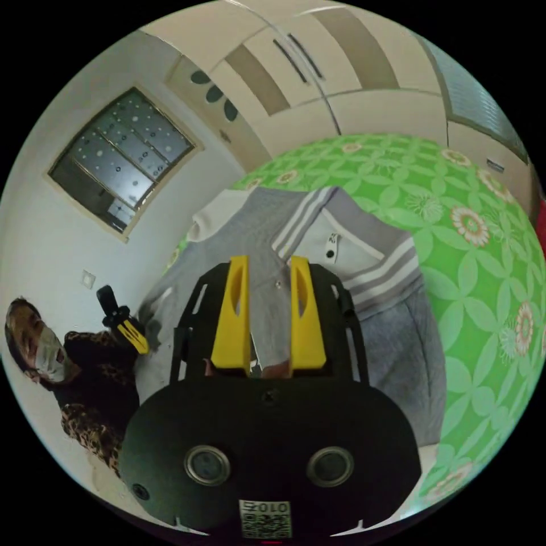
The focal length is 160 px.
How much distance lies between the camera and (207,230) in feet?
1.416

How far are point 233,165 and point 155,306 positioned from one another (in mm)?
2183

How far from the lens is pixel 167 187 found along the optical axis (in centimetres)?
144.5

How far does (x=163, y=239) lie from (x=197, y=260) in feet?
5.640

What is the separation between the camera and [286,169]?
41.1 cm

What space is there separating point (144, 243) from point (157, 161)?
0.990 metres

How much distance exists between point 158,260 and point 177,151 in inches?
54.01

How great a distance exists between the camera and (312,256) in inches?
8.75

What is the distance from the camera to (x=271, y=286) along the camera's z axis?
229mm

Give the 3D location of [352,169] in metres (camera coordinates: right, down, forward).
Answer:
(0.171, -0.235, 0.273)

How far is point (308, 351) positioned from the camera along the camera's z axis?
0.064 metres

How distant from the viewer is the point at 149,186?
1.319m

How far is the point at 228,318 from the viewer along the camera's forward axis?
0.247 ft

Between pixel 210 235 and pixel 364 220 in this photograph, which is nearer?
pixel 364 220

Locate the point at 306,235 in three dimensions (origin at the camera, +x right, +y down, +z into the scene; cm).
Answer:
(5.2, -6.7, 24.3)

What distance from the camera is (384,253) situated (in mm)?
165

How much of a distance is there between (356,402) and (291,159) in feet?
1.916

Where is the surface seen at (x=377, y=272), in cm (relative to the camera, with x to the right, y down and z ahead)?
(12.2, -0.7, 16.3)

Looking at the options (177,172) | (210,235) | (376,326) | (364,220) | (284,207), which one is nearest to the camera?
(376,326)

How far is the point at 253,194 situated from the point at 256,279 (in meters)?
0.251

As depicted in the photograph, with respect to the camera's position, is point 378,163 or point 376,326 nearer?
point 376,326

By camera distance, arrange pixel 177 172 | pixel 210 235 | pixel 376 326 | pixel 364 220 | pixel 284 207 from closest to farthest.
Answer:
pixel 376 326, pixel 364 220, pixel 284 207, pixel 210 235, pixel 177 172
